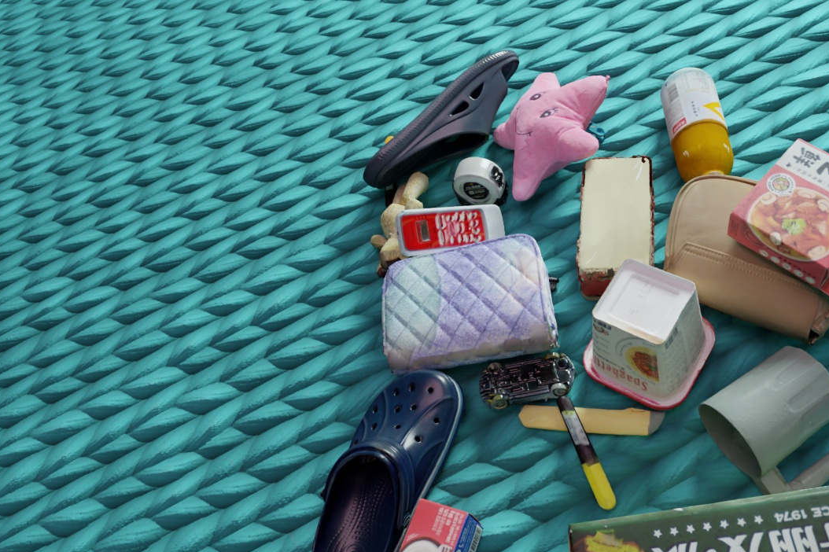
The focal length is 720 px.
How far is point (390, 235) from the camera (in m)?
0.892
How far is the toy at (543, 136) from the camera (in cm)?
92.4
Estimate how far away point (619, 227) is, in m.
0.793
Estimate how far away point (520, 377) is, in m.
0.764
